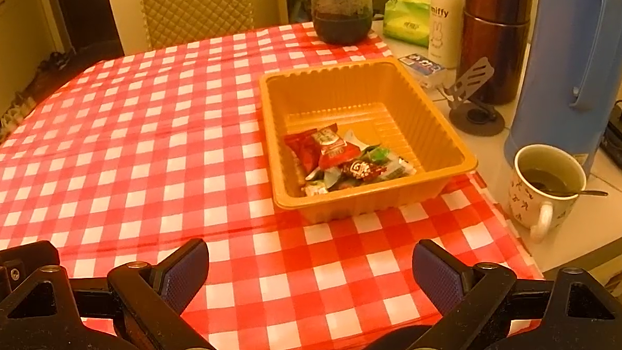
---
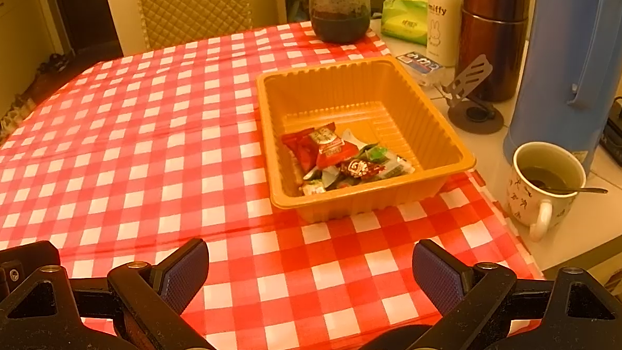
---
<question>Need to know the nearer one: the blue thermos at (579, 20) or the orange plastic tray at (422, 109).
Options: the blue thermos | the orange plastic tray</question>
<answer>the blue thermos</answer>
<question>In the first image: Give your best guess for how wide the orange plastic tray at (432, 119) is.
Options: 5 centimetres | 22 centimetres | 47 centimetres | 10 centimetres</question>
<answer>22 centimetres</answer>
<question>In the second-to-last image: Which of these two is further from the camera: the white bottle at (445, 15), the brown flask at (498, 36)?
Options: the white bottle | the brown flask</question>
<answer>the white bottle</answer>
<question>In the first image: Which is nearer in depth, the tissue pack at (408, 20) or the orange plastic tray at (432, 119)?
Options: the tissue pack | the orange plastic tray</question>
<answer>the orange plastic tray</answer>
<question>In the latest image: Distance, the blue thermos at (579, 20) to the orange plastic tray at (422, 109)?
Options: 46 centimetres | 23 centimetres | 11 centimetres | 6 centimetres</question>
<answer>23 centimetres</answer>
